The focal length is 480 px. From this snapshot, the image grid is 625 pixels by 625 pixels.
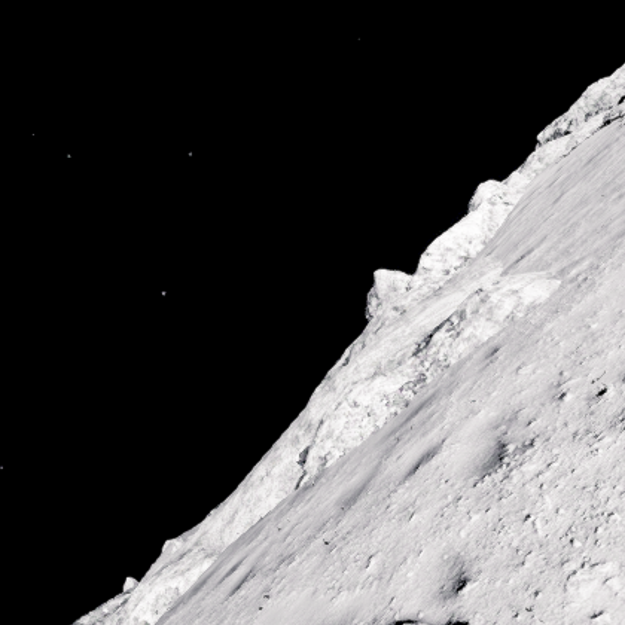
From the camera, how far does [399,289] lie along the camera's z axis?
876 inches

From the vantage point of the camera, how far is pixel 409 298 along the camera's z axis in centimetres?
1711

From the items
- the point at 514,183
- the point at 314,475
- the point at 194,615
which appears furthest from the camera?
the point at 514,183

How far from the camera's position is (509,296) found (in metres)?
7.94

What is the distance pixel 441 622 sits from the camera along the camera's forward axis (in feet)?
9.72

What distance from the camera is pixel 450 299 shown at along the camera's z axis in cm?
1223

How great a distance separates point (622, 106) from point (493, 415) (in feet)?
81.3

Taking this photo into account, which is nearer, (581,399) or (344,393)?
(581,399)

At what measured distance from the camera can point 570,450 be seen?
3.76 m

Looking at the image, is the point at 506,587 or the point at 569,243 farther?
the point at 569,243

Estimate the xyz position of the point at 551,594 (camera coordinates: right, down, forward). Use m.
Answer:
(1.36, 1.62, 2.69)

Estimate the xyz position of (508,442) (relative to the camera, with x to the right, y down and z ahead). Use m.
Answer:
(1.76, 1.20, 4.39)

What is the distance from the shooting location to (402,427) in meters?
7.01

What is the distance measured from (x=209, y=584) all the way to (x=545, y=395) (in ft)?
20.5

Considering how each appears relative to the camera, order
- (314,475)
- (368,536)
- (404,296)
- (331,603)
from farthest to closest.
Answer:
1. (404,296)
2. (314,475)
3. (368,536)
4. (331,603)

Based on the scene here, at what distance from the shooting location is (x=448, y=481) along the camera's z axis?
4.45 meters

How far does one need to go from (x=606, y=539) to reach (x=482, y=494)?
116 cm

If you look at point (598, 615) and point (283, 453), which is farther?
point (283, 453)

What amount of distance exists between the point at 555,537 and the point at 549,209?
14.1 m

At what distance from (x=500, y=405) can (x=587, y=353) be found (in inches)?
37.3

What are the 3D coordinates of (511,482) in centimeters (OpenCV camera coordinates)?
(158, 138, 384)

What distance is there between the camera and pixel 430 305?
1305cm

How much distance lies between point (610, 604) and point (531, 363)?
3374mm
